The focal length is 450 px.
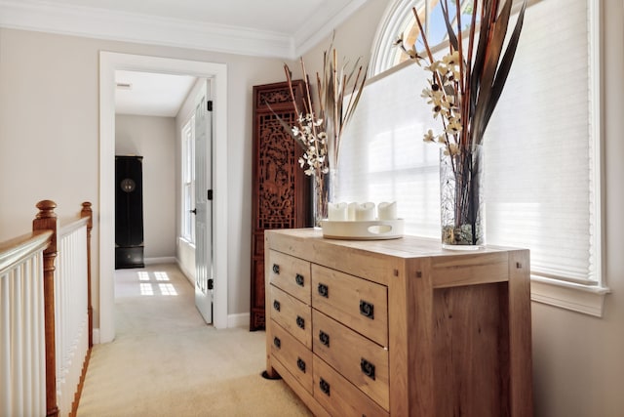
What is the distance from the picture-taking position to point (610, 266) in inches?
59.1

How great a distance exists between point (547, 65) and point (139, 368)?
9.18 ft

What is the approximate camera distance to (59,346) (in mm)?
1910

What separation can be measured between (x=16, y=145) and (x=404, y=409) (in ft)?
10.5

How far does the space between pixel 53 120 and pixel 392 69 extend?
2.47 metres

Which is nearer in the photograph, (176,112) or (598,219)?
(598,219)

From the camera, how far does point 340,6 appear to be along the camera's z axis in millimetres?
3182

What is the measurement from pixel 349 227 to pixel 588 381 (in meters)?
1.04

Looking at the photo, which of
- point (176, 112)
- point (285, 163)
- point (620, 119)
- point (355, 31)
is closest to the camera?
point (620, 119)

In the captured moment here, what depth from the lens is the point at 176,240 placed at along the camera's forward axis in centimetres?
755

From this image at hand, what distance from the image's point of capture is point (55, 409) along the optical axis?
1.60 meters

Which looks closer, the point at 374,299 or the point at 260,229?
the point at 374,299

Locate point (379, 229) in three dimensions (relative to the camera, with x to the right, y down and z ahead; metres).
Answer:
(0.30, 0.09, 2.02)

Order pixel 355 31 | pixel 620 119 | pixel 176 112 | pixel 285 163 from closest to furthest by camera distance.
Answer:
pixel 620 119 → pixel 355 31 → pixel 285 163 → pixel 176 112

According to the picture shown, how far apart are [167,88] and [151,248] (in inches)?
116

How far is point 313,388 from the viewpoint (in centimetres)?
209

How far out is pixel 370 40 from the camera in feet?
9.53

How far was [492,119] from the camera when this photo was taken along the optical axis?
1972 mm

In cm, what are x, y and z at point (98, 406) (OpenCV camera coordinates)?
(-110, 103, 236)

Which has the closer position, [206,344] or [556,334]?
[556,334]

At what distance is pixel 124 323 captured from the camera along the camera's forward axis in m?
3.96

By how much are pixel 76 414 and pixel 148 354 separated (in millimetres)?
936

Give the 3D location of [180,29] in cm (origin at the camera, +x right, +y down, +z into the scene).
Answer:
(-105, -142, 363)
